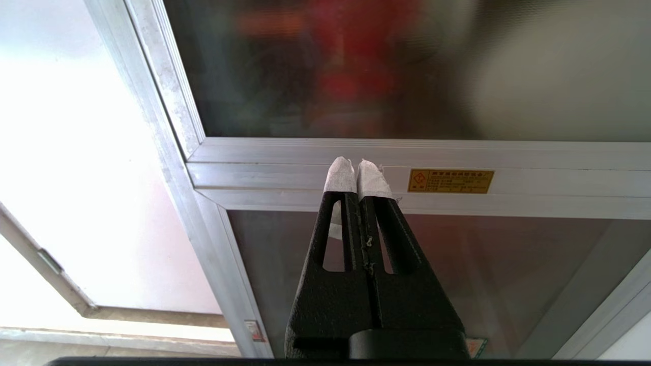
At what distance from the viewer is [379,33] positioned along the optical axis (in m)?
0.29

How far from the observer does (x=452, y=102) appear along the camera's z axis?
0.32 meters

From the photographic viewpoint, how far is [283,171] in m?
0.38

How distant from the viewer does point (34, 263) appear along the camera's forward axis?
2.959ft

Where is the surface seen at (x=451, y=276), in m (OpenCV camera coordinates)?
(0.179, 0.135, 0.477)

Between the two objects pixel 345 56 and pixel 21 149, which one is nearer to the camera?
pixel 345 56

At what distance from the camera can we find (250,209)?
41.9 cm

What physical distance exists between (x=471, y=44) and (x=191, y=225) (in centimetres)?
39.7

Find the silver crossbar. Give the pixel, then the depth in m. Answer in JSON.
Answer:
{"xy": [534, 154], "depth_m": 0.339}

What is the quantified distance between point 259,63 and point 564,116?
30.3 centimetres

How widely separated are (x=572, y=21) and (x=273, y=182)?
0.32 m

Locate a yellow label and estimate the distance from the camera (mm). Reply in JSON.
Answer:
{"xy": [449, 181], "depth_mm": 361}

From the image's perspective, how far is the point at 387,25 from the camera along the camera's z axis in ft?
0.95

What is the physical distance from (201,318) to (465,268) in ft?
2.94

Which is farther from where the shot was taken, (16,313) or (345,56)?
(16,313)

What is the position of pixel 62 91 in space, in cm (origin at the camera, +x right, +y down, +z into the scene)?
(-47.5, -16.4, 58.2)

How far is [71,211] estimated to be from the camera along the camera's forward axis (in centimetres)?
78.6

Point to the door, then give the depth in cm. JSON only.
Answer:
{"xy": [356, 77], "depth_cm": 31.8}

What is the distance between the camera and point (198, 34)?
0.30 metres
